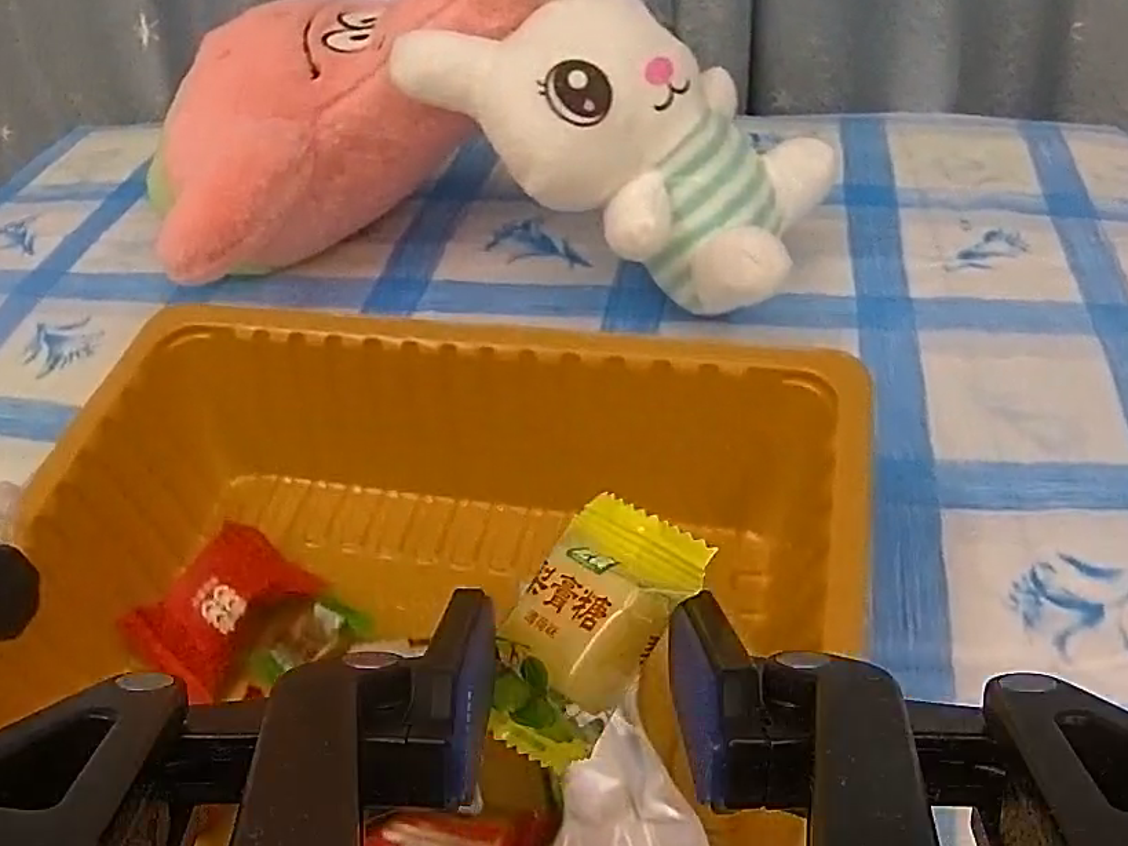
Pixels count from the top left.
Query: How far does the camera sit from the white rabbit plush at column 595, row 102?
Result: Around 408 millimetres.
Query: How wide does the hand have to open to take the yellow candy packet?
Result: 20 millimetres
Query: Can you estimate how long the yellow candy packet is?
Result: I'd put the yellow candy packet at 38 millimetres.
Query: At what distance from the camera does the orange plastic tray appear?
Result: The camera is 378 millimetres from the orange plastic tray.
